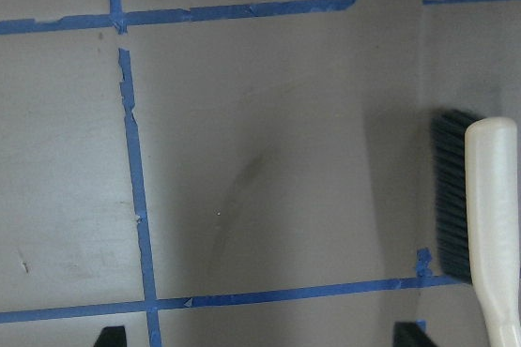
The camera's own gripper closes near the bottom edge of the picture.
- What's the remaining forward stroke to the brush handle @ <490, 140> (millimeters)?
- 162 millimeters
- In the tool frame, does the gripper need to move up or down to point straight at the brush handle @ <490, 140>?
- up
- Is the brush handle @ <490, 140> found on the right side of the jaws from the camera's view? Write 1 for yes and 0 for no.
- 1
